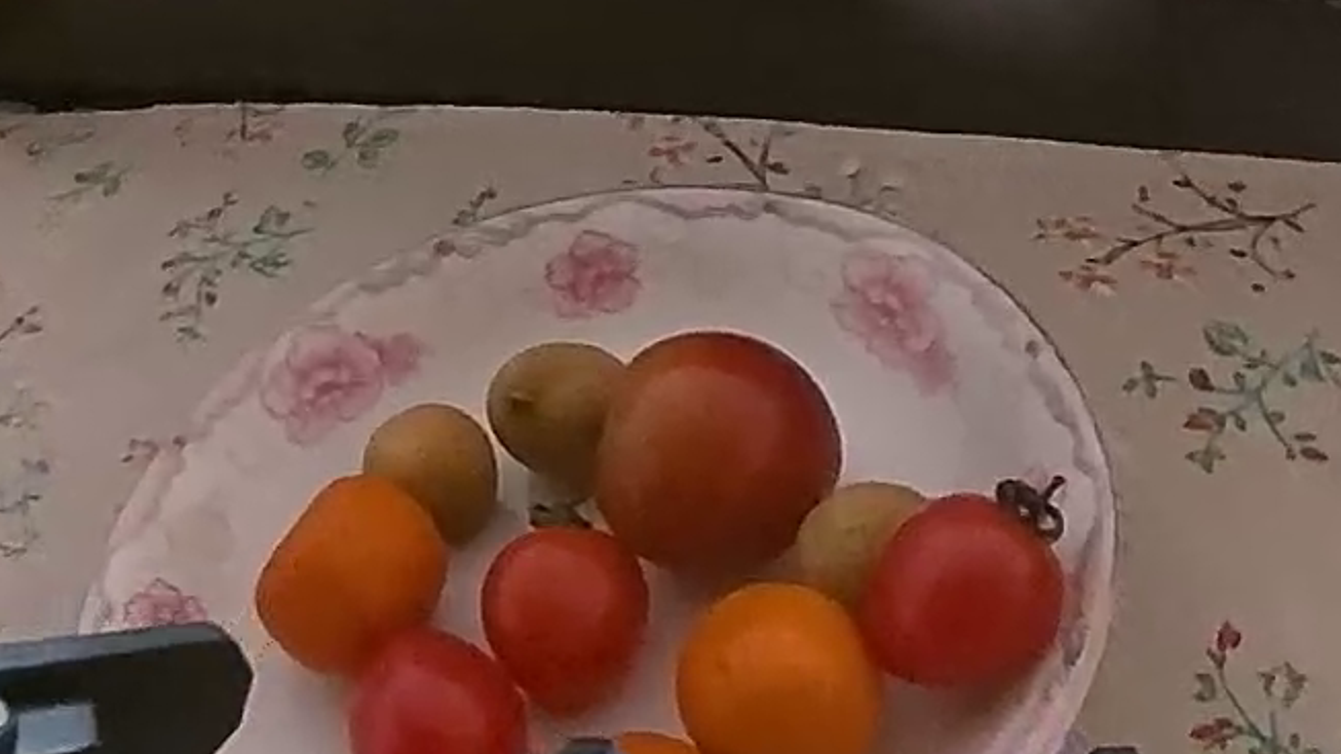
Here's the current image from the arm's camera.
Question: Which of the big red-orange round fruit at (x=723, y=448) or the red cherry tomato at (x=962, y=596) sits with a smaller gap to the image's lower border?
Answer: The red cherry tomato.

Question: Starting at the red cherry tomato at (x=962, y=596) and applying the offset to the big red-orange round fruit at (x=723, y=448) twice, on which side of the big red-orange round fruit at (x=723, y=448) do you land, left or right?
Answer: Left.

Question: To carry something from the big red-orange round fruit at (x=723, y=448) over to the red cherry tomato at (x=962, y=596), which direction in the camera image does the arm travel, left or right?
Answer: Right.

